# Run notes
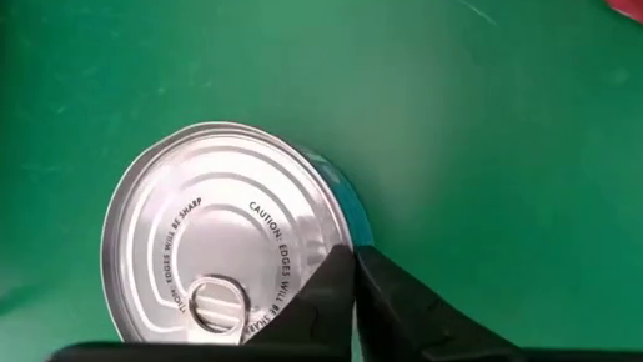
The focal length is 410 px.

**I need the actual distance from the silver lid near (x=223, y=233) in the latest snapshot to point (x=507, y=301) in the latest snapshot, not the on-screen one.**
approx. 8.9 cm

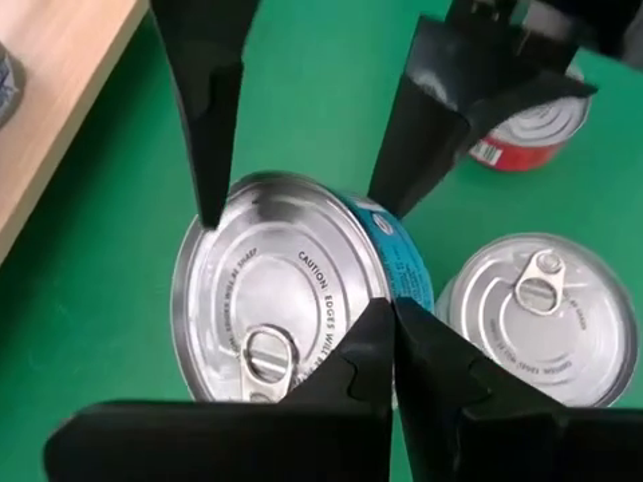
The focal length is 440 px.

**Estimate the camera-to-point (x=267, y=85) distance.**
approx. 32.2 cm

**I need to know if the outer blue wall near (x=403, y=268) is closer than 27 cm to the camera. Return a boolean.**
true

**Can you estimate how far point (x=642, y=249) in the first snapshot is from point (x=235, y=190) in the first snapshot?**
approx. 11.6 cm

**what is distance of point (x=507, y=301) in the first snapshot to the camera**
approx. 12.5 cm

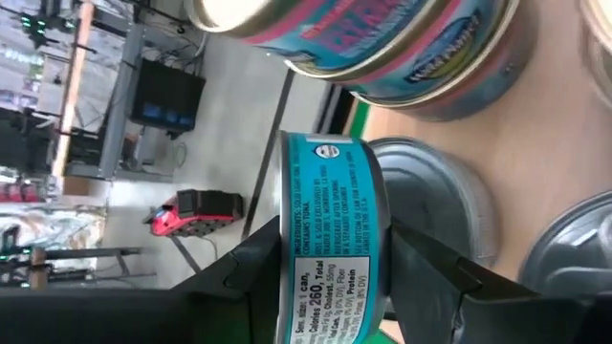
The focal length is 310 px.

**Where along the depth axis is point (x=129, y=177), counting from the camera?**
approx. 265.7 cm

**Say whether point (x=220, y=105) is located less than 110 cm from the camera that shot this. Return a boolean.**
false

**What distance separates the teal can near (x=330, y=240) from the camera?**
approx. 8.7 cm

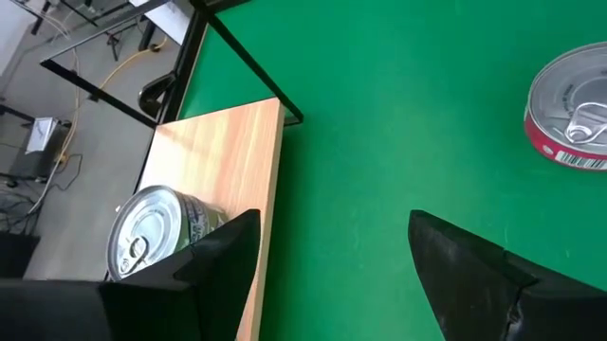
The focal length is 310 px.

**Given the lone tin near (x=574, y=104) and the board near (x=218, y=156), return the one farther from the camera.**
the board

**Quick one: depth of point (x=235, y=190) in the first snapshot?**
approx. 12.0 cm

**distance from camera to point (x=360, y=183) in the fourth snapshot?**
approx. 29.4 cm

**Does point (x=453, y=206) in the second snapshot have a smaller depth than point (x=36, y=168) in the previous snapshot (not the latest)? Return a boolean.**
true

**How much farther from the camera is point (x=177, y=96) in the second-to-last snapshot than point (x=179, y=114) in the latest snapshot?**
191.5 cm

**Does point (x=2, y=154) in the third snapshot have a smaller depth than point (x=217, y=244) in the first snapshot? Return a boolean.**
false

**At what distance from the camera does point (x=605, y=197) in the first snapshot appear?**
approx. 11.7 cm

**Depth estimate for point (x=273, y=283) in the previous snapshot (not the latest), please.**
approx. 7.4 cm

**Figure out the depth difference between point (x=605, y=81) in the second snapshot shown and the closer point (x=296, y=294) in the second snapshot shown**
approx. 18.6 cm

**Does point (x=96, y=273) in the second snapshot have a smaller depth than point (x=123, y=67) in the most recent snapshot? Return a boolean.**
true

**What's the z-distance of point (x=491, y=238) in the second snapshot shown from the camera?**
approx. 27.4 cm

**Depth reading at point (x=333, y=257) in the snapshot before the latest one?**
approx. 8.7 cm

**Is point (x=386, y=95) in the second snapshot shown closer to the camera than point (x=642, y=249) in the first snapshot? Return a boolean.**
false

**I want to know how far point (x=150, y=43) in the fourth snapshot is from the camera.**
approx. 238.7 cm

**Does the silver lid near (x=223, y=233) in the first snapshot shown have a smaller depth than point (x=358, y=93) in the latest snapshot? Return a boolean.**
true

